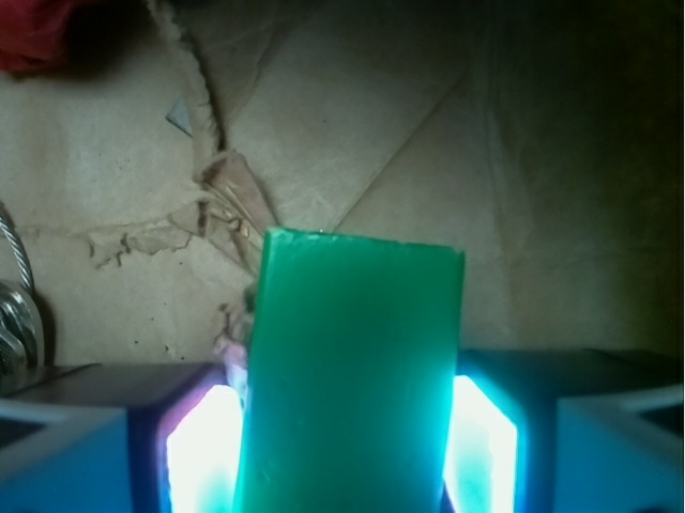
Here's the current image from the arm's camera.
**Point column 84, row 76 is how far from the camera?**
~2.6 in

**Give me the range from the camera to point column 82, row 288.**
~2.5 in

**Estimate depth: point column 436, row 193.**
~2.6 in

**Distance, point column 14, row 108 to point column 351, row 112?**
~2.7 in

